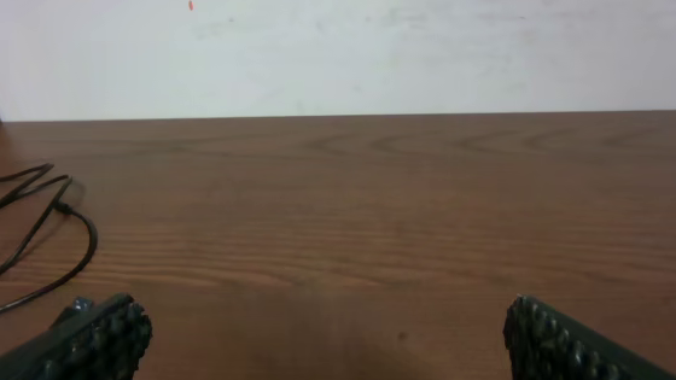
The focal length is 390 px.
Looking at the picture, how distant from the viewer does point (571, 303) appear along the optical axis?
0.30 meters

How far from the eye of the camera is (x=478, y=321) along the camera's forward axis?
0.29 metres

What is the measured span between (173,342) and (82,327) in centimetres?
22.5

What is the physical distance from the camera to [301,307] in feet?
0.98

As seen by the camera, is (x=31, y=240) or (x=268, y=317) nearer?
(x=268, y=317)

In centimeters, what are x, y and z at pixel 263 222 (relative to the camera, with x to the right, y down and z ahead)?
(-7.4, 3.2, 38.7)

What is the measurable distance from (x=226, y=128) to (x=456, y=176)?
0.33m

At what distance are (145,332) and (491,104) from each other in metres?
0.60

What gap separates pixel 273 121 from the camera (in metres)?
0.59

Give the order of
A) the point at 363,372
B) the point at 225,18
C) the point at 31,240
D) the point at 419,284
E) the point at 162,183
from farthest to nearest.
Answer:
the point at 225,18
the point at 162,183
the point at 31,240
the point at 419,284
the point at 363,372

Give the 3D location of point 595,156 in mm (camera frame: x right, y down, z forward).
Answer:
(316, -42, 485)

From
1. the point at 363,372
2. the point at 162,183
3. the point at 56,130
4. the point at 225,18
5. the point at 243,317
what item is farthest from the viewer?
the point at 56,130

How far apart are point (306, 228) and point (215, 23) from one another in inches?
13.40

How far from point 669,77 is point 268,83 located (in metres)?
0.59

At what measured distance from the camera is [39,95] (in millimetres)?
588

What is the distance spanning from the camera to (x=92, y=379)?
8.1 cm

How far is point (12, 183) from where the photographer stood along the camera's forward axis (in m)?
0.45

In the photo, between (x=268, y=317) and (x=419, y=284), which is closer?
(x=268, y=317)

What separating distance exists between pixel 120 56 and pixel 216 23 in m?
0.16

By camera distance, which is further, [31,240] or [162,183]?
[162,183]

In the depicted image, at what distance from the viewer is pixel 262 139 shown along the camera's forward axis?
1.769 feet

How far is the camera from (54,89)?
0.58 meters

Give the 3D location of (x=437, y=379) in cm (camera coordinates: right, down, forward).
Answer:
(6.3, 12.0, 25.2)
